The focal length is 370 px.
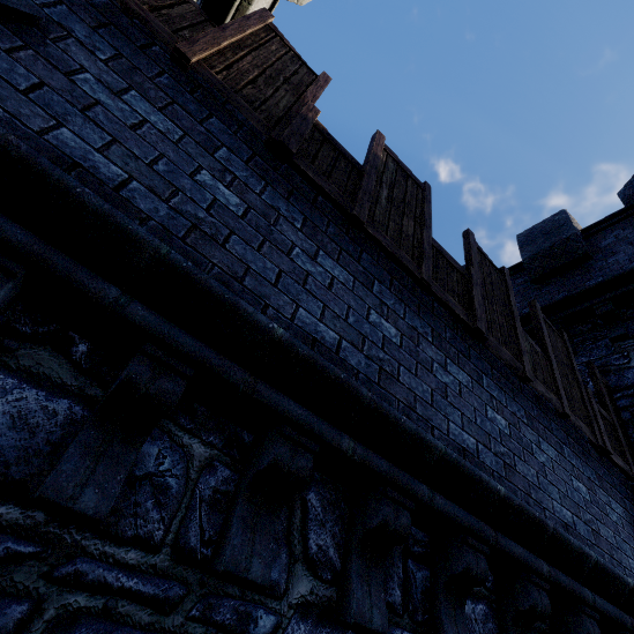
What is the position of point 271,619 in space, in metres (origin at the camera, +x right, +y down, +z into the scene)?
(-0.27, 1.81, 2.28)

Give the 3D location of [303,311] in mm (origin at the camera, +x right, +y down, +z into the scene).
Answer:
(-109, -51, 2879)

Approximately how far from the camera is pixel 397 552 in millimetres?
3115

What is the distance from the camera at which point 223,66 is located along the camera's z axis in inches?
126

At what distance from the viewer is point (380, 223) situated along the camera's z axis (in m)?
3.87

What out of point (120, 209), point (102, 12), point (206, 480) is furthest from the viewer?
point (102, 12)

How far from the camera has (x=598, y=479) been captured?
5443mm

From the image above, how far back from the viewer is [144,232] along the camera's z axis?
7.12ft

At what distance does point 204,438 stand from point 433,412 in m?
2.06

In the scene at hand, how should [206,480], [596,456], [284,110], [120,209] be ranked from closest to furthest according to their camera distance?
[120,209] < [206,480] < [284,110] < [596,456]

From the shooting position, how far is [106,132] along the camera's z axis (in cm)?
238

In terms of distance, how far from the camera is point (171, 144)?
271cm

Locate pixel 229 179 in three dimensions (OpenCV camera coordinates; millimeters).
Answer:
(-714, -1123, 2971)

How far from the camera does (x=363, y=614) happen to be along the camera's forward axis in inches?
96.8

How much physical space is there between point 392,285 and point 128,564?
10.3 ft

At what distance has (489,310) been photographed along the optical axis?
4.87 metres

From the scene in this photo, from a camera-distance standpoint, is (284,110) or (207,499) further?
(284,110)

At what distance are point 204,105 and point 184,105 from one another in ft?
0.78

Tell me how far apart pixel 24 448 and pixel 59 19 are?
9.33ft

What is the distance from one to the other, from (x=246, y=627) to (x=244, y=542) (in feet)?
1.53

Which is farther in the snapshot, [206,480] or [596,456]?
[596,456]

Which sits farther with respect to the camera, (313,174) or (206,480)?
(313,174)

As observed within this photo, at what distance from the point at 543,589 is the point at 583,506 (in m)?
1.65
